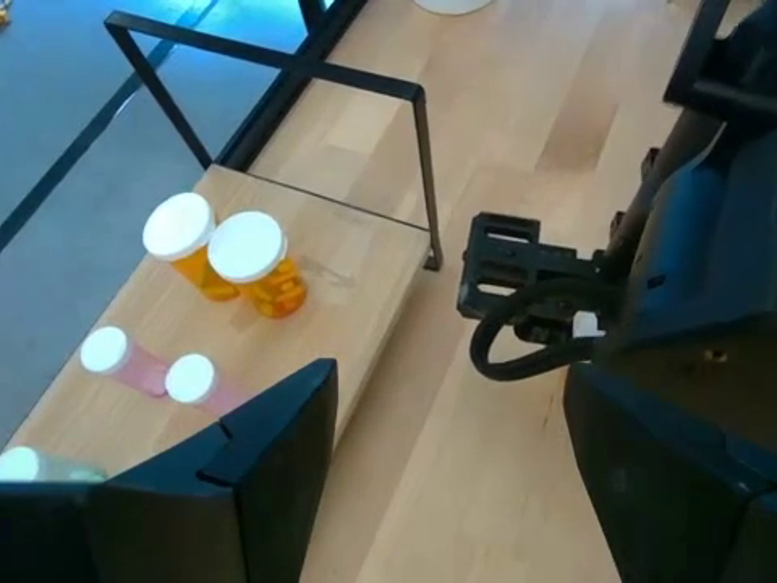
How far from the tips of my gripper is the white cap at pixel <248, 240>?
My estimate: 9.0 inches.
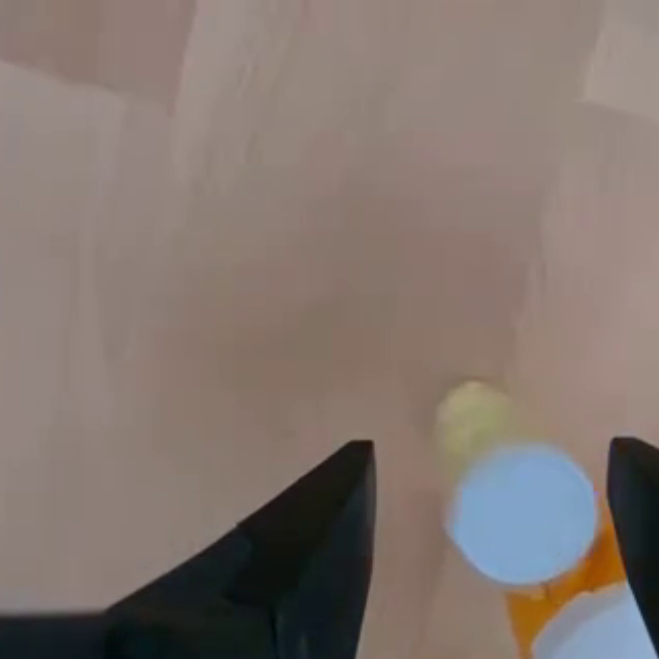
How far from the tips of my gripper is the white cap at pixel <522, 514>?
My estimate: 0.7 inches.
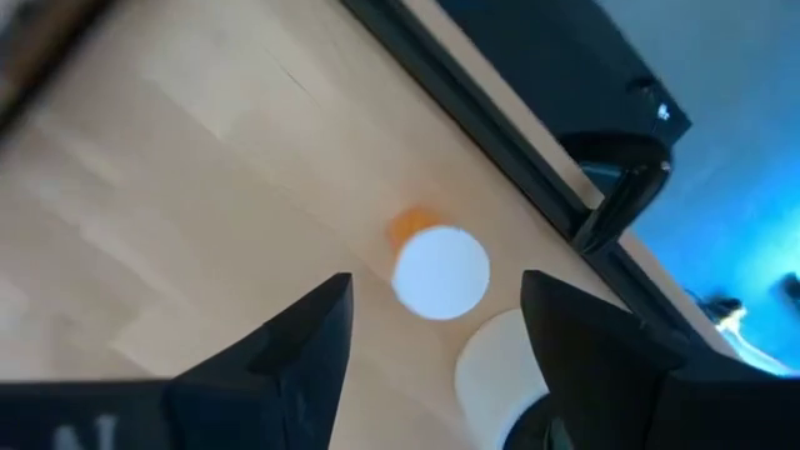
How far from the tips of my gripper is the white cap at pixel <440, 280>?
My estimate: 3.4 inches.
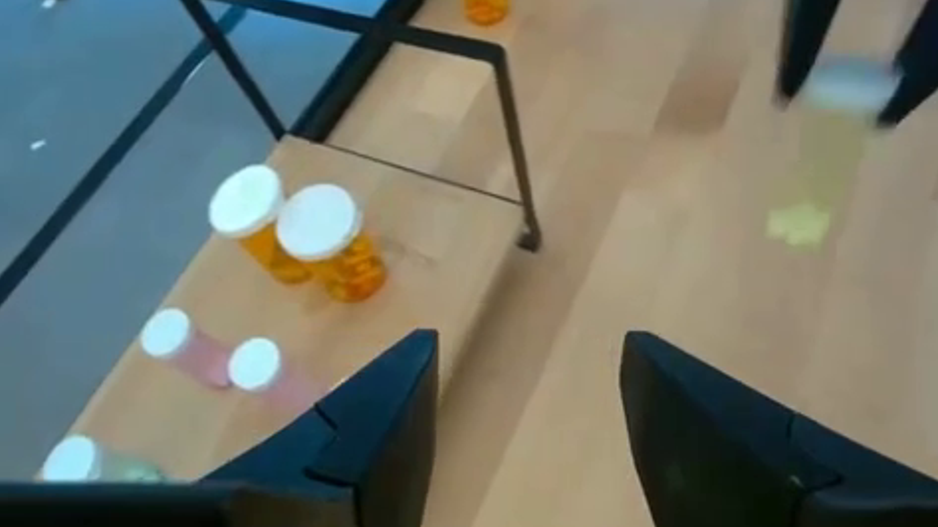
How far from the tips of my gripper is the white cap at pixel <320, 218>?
My estimate: 10.1 inches.
